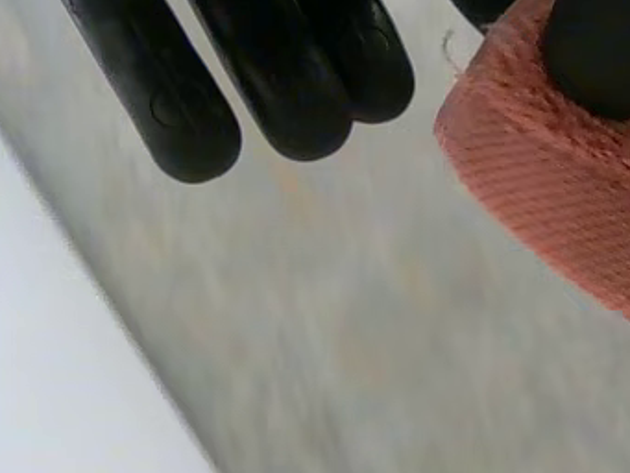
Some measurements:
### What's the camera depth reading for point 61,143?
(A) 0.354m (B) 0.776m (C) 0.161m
(B)

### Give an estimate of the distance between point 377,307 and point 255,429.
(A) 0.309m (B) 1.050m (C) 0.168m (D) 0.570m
(C)

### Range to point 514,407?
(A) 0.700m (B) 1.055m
(A)

